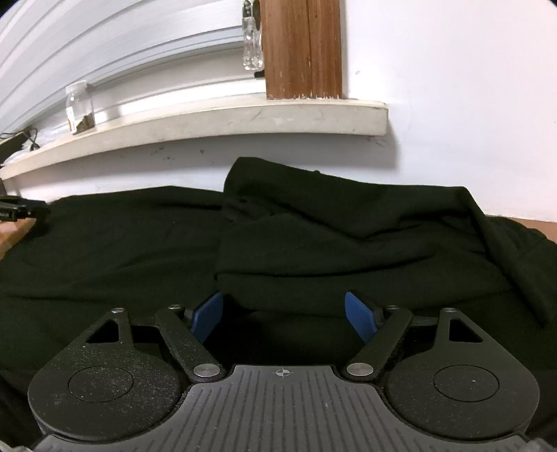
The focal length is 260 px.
Input: At which pixel can you see the white wall, and how far away, in centimeters?
Output: (452, 104), 19 cm
Input: Distance between pixel (249, 109) and pixel (387, 84) please
No need to be exact.
Output: 13 cm
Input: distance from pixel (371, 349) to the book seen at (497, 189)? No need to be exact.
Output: not in this picture
